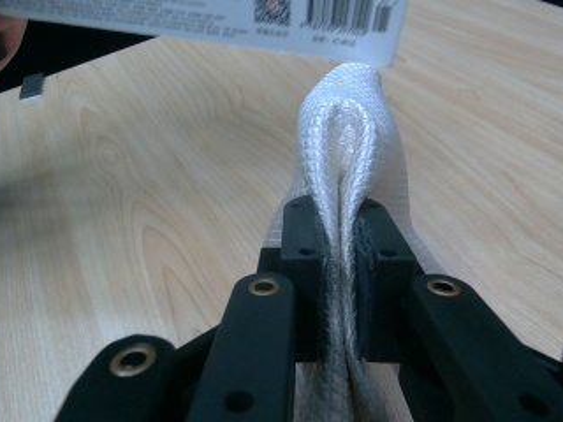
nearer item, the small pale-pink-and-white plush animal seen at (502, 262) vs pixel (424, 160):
not in view
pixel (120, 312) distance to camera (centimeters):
22
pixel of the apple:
not found
